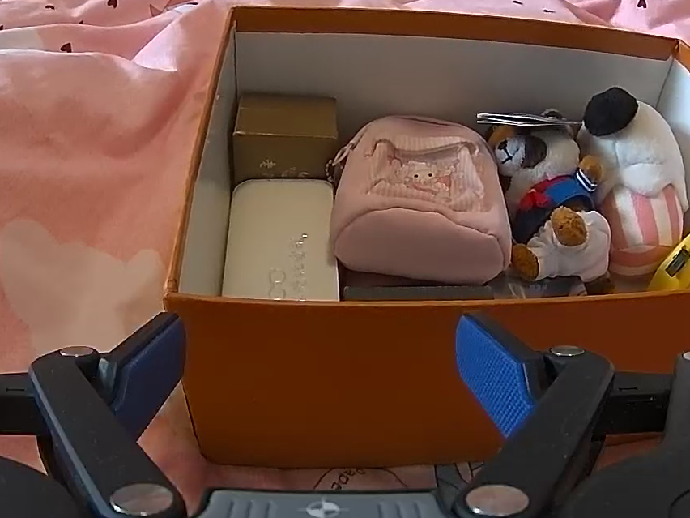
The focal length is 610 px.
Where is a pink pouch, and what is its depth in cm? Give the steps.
Position in the image: (421, 198)
Edges: (336, 189), (505, 211)
Size in pixels = sqrt((505 - 336)^2 + (211 - 189)^2) = 170 px
Real size ≈ 8.7 cm
Distance from the camera = focal length * real size / size in pixels = 610 * 8.7 / 170 = 31.2 cm
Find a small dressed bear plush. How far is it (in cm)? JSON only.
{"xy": [551, 198], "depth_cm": 31.9}
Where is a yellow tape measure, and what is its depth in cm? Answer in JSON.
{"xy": [688, 259], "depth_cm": 28.0}
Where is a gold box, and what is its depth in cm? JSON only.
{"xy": [285, 139], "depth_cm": 33.9}
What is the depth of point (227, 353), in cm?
18.5
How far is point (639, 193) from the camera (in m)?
0.315
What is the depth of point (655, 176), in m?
0.312
